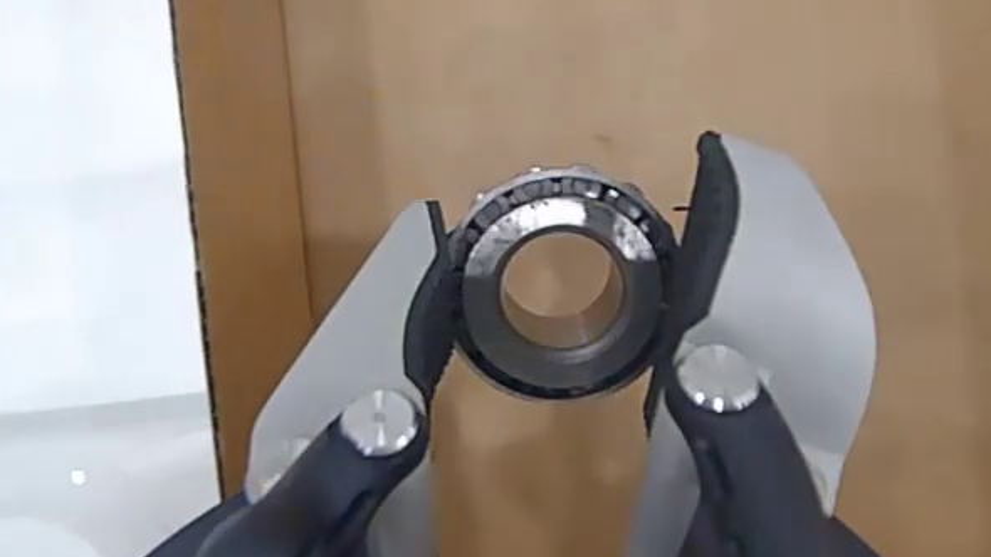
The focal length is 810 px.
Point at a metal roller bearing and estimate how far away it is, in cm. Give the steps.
Pixel: (583, 351)
Opposite edges: (563, 170), (563, 398)
Size in pixels = 398 - 170 = 228 px
Physical size ≈ 3.4 cm
Depth = focal length × physical size / size in pixels = 810 × 3.4 / 228 = 12.1 cm
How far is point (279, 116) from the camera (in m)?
0.189
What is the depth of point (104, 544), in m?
0.203
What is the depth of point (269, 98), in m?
0.183
